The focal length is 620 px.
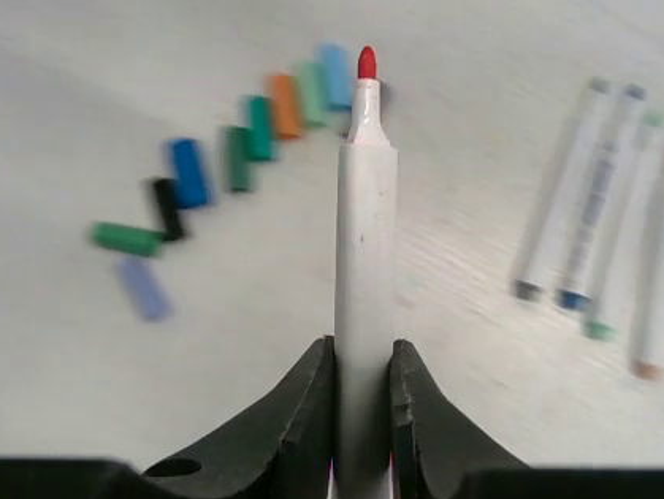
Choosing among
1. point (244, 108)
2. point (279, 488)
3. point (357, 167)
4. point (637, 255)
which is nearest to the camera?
point (279, 488)

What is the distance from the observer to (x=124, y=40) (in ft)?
1.051

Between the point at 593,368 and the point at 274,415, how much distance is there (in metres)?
0.235

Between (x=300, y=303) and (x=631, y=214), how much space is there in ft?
0.536

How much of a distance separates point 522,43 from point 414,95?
60mm

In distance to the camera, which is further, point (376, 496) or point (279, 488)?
point (376, 496)

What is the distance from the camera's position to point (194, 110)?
314mm

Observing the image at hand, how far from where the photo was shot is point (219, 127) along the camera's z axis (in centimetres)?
31.3

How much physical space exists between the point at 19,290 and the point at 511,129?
0.251 metres

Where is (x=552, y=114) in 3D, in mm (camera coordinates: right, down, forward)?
(108, -66, 300)

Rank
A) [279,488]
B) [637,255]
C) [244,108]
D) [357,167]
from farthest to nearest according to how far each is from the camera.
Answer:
1. [244,108]
2. [637,255]
3. [357,167]
4. [279,488]

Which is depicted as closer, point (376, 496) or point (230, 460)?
point (230, 460)

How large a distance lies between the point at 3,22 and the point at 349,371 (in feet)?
0.956

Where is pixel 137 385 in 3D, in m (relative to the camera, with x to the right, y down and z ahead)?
(-0.093, 0.066, 0.304)

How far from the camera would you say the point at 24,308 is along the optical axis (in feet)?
1.025

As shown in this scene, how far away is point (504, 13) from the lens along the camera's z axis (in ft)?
1.005

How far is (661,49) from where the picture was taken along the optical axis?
29.8 centimetres

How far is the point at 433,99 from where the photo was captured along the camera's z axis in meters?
0.305

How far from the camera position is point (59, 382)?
0.308 meters

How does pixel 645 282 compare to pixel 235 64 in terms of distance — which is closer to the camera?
pixel 645 282

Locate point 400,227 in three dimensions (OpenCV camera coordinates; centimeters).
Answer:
(3.3, -1.1, 30.1)

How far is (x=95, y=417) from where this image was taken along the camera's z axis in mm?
305
